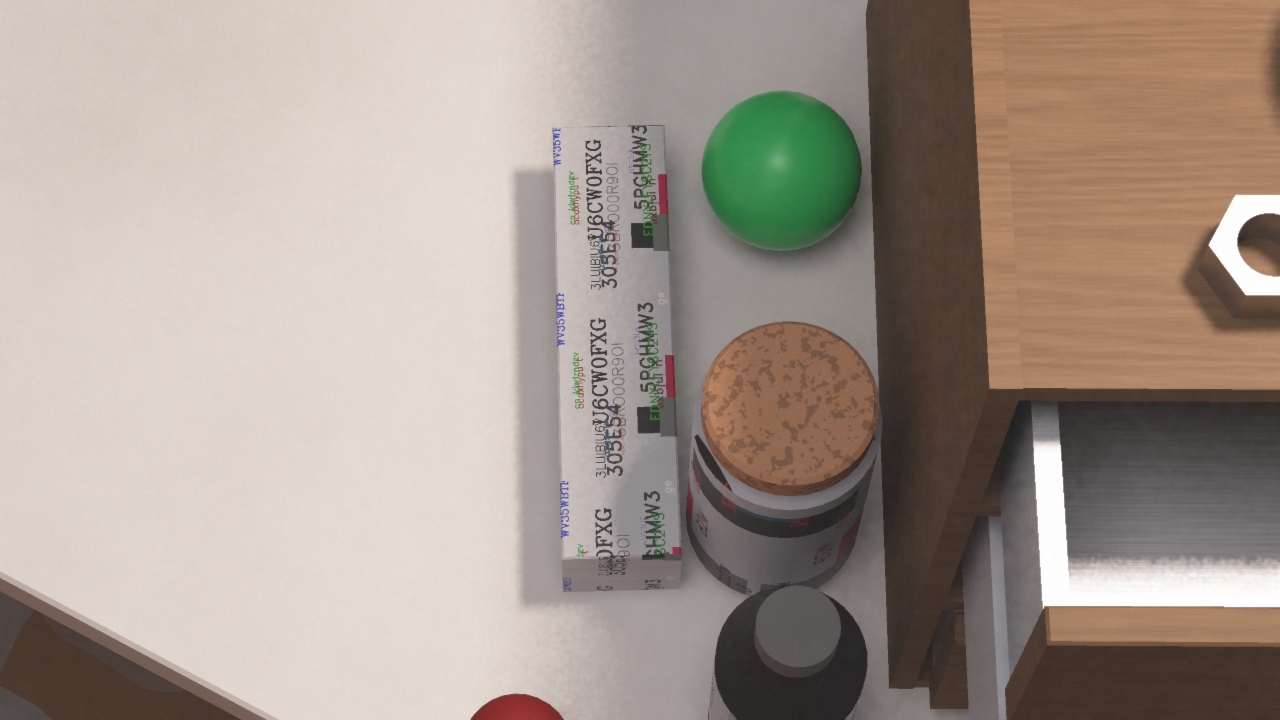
How far from the camera would you say the ball at (781, 170) is? [centimetres] Answer in JSON.
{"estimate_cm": 108.9}

How far into the scene is point (1022, 544), counting from the camera? [centimetres] Answer in JSON.
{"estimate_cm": 82.8}

The box at (615, 360) is how far from the camera? [centimetres] Answer in JSON.
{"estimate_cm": 107.9}

What depth does the camera see the bottle at (788, 659) at? [centimetres] Answer in JSON.
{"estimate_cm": 94.3}

is the camera less than 200 cm away from point (558, 233)
Answer in JSON.
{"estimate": true}

Is point (877, 177) nearer to the point the photo was taken from than point (918, 366)? Answer in JSON.
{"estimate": false}

